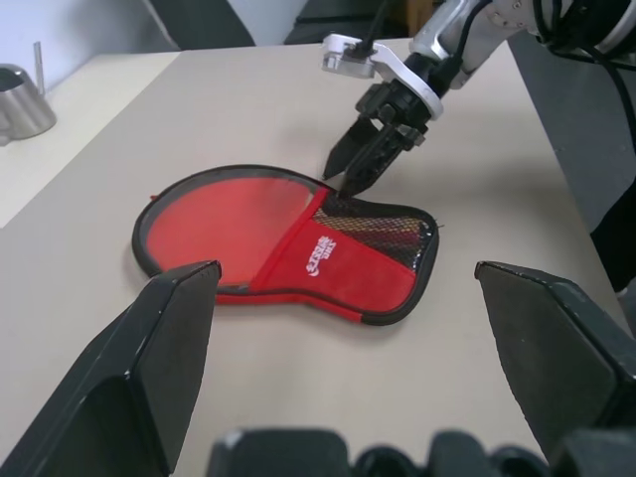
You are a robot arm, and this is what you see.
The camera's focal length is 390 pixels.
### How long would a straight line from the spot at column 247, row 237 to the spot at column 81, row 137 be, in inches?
14.4

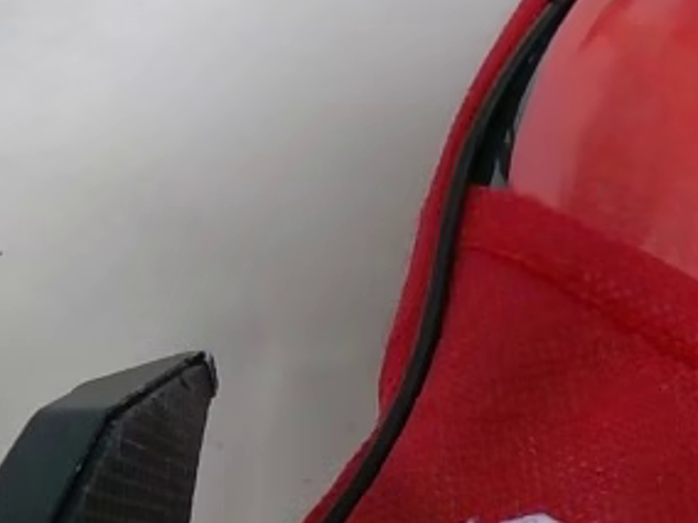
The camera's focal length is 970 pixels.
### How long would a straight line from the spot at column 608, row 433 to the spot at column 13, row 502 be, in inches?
2.5

